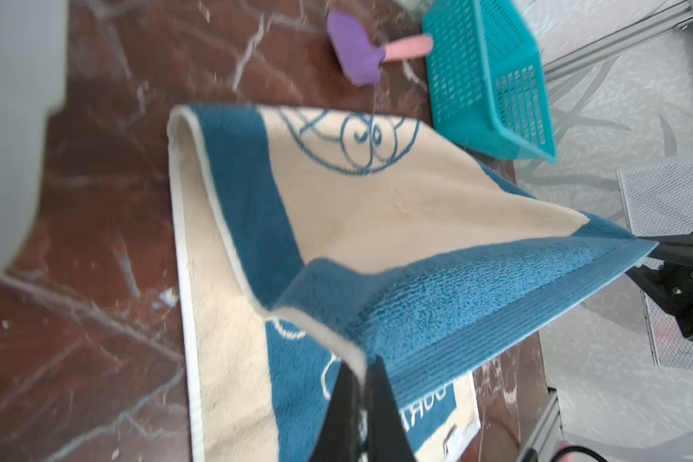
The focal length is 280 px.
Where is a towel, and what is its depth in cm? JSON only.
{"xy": [362, 190], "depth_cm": 29.1}
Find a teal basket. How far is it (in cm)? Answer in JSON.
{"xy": [486, 81], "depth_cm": 35.0}
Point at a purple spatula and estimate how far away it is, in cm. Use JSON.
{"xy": [362, 57], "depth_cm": 32.5}
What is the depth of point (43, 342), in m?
0.14
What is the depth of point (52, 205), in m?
0.15
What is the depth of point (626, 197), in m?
0.52
